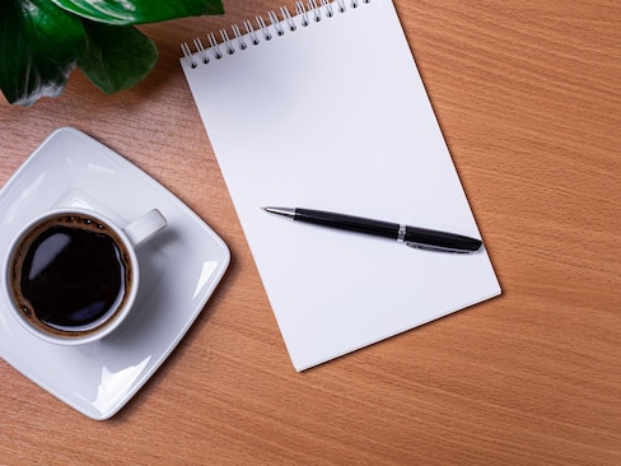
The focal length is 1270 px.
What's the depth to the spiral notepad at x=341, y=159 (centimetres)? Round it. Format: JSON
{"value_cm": 80}
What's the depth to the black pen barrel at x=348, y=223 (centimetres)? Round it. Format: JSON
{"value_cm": 79}
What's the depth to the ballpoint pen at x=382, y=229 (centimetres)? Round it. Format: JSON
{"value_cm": 79}
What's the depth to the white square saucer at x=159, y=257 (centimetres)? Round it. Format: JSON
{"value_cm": 79}
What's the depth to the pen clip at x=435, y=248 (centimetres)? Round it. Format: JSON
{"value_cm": 79}
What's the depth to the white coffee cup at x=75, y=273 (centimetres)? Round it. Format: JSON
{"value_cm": 77}
